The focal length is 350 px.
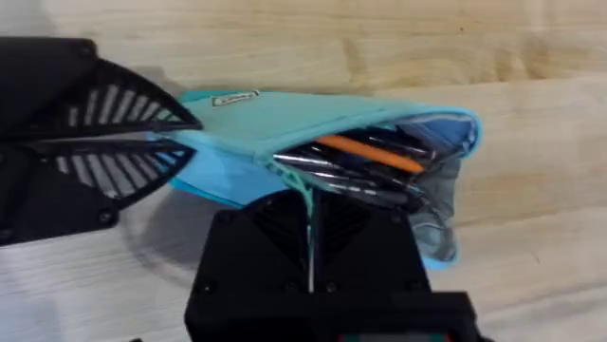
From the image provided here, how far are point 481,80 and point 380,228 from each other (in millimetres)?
243

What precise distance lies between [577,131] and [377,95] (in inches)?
8.69

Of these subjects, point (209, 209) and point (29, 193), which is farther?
point (209, 209)

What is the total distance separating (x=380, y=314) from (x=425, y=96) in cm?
25.4

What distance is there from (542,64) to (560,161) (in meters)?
0.100

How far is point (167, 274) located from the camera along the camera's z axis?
278 mm

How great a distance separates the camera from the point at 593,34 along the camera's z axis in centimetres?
35.2

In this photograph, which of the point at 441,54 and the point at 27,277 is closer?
the point at 27,277

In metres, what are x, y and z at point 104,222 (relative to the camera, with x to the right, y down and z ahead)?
(-0.090, 0.025, 0.154)

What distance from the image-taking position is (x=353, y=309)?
0.341ft

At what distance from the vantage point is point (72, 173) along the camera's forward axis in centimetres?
15.5

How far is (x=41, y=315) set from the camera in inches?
10.27

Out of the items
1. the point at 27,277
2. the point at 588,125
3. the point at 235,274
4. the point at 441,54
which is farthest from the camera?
the point at 588,125

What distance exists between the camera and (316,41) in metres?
0.294

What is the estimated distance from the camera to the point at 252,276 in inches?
5.18

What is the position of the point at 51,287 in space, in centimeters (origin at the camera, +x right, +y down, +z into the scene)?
(-19.3, 9.2, 26.1)

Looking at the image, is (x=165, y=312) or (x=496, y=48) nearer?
(x=165, y=312)

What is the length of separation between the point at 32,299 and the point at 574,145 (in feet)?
1.650

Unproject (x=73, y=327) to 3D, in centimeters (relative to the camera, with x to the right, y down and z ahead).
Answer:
(-18.0, 12.4, 26.6)

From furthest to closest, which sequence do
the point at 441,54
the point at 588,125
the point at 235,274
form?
the point at 588,125, the point at 441,54, the point at 235,274

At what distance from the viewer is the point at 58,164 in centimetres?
15.2

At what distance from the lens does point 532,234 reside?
35.1 cm

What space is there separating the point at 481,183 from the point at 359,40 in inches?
7.03
